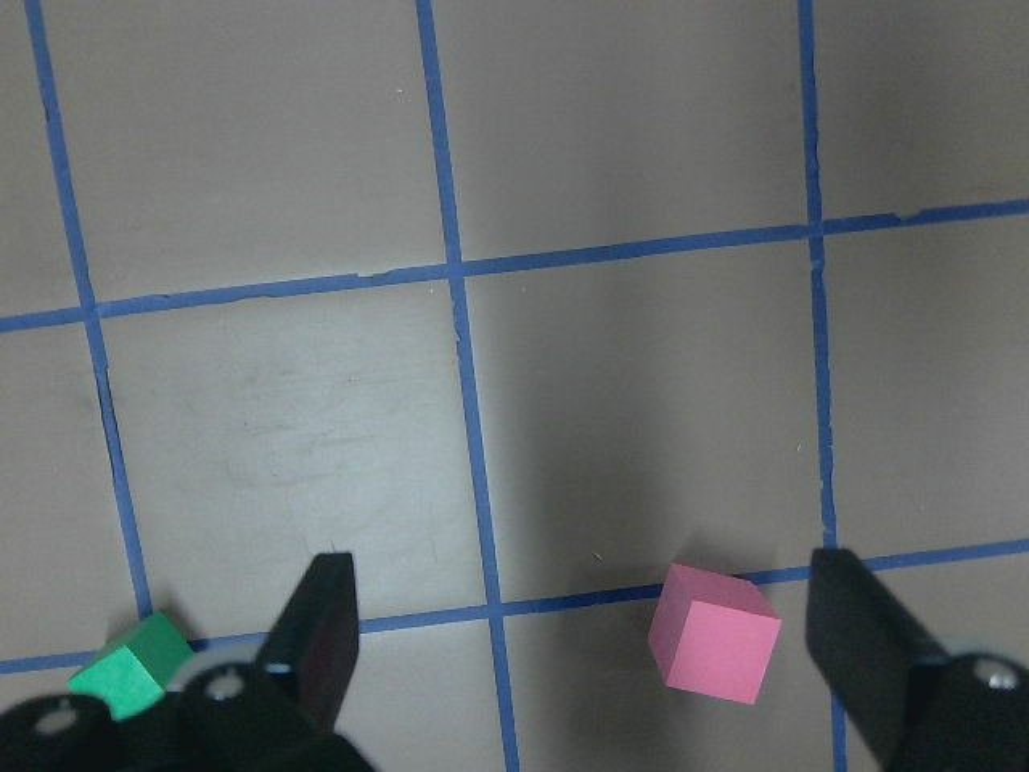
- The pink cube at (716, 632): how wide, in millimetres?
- 82 mm
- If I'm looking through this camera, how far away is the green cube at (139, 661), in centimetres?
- 47.4 cm
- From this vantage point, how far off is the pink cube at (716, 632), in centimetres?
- 47.4 cm
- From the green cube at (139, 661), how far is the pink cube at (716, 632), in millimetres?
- 365 mm
